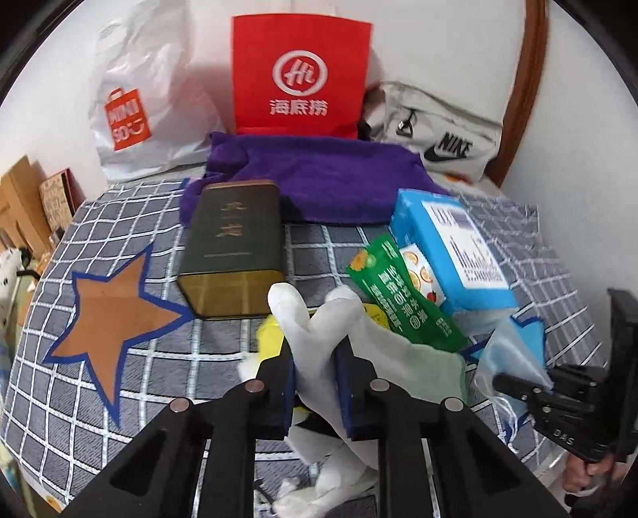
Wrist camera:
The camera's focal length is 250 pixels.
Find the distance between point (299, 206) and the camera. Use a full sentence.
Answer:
Looking through the camera, point (299, 206) is about 259 mm away.
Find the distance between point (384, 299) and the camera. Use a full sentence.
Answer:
Looking through the camera, point (384, 299) is about 203 mm away.
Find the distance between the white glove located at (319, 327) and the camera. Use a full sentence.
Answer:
Looking through the camera, the white glove located at (319, 327) is about 109 mm away.
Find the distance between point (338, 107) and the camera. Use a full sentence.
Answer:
Looking through the camera, point (338, 107) is about 351 mm away.
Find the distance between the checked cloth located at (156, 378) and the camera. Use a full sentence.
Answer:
Looking through the camera, the checked cloth located at (156, 378) is about 152 mm away.
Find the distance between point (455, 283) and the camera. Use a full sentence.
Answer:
Looking through the camera, point (455, 283) is about 172 mm away.
